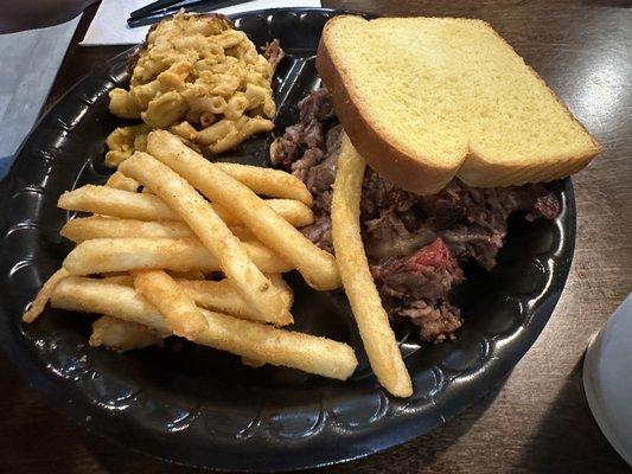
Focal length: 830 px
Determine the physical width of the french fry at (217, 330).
0.4 inches
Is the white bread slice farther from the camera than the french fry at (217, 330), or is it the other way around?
the white bread slice
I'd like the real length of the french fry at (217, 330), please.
4.1 inches
